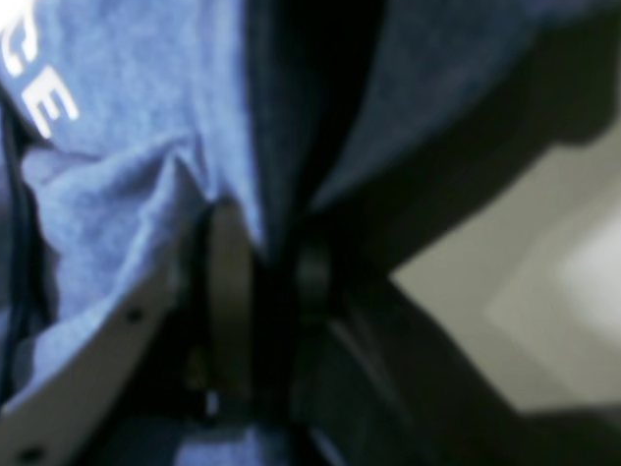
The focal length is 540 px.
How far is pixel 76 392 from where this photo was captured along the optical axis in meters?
0.066

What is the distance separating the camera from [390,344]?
0.076 m

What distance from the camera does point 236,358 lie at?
93 mm

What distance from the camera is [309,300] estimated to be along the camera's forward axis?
0.089m

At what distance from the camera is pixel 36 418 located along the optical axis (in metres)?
0.061

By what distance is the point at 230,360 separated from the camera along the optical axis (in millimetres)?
93

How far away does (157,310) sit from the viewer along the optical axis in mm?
84

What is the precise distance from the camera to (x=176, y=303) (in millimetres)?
86
